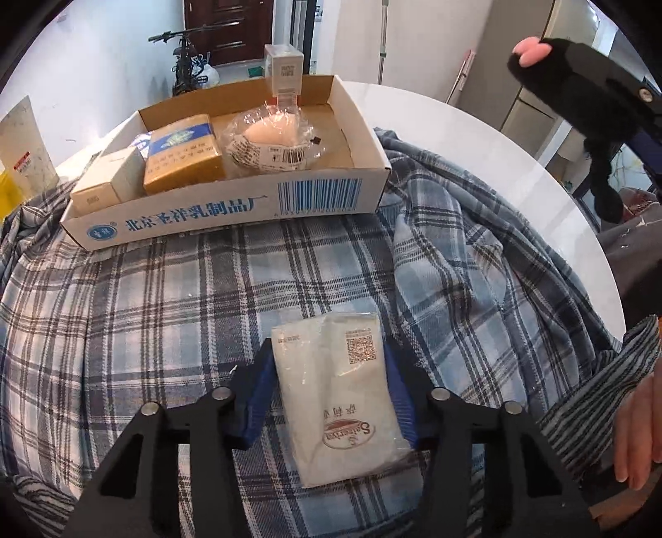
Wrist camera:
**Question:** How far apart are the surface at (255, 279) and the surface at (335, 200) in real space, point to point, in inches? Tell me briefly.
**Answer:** The straight-line distance between the surface at (255, 279) and the surface at (335, 200) is 2.7 inches.

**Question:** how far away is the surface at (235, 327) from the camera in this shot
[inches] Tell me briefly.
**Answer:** The surface at (235, 327) is at a depth of 5.2 inches.

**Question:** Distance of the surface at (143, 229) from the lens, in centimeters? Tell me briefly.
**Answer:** In camera coordinates, the surface at (143, 229) has a depth of 13.5 centimeters.

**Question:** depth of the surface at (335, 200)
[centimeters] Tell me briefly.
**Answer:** Relative to the camera, the surface at (335, 200) sits at a depth of 15.2 centimeters.

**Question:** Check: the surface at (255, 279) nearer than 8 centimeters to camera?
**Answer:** no

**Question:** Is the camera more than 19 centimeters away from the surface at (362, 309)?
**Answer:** no

